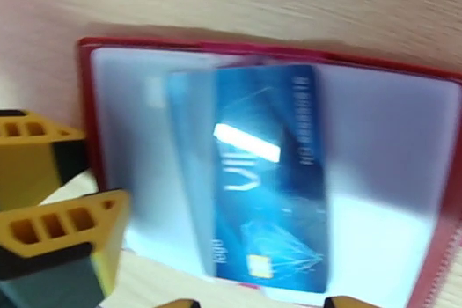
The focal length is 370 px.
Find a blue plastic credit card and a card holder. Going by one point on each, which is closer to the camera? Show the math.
Blue plastic credit card: pixel (271, 239), depth ≈ 13.2 cm
Card holder: pixel (407, 129), depth ≈ 10.7 cm
Comparison: 10.7 < 13.2
Closer to the camera: card holder
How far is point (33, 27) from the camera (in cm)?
15.5
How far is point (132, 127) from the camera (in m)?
0.14
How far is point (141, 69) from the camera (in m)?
0.13
